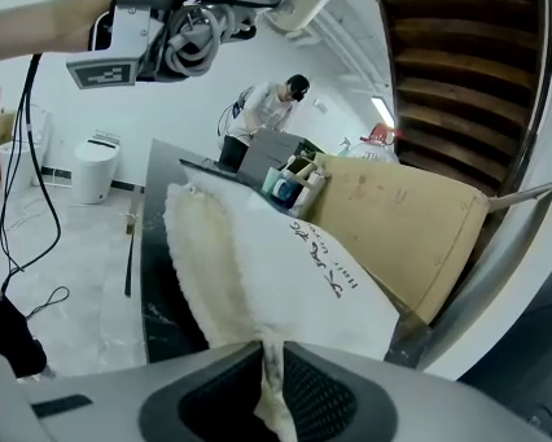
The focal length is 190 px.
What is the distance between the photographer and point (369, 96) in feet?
8.634

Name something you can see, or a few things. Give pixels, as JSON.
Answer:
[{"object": "bag", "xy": [279, 272]}]

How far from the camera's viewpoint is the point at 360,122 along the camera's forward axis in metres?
3.228

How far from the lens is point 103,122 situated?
63.12 inches

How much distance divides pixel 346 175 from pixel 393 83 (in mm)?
1833

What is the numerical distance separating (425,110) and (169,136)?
2.706m

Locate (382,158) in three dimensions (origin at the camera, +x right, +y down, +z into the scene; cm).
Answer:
(39.1, -23.5, 66.6)

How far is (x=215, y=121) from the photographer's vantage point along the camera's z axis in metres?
2.210

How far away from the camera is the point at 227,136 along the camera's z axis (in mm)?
1725

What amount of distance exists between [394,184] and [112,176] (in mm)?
2247

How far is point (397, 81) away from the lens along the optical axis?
1543mm

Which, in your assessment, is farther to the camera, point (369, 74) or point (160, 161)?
point (369, 74)

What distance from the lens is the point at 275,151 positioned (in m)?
1.111

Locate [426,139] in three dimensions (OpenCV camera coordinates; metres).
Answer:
(1.540, -0.873, 1.687)

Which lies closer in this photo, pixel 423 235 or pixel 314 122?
pixel 423 235

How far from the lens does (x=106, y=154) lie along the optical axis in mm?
1440

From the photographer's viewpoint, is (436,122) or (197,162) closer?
(197,162)

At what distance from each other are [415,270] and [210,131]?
247.4 centimetres
